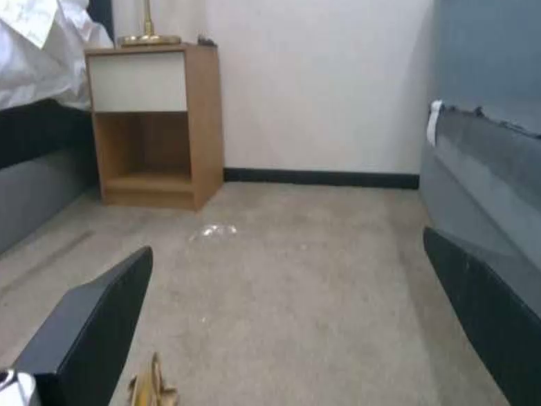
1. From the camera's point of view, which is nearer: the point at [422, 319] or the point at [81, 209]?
The point at [422, 319].
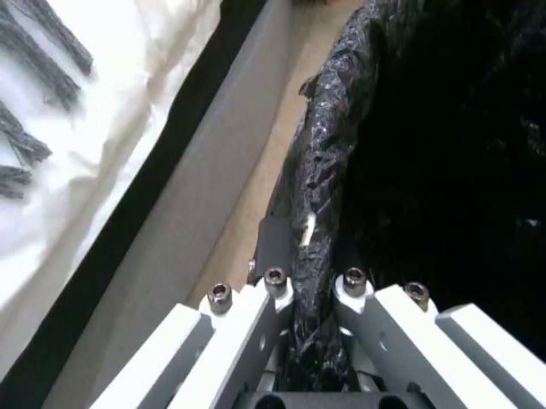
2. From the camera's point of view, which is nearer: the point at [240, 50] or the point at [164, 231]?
The point at [164, 231].
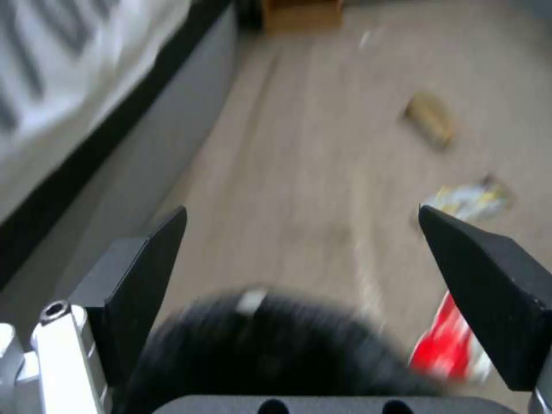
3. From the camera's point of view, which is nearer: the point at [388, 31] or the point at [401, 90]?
The point at [401, 90].
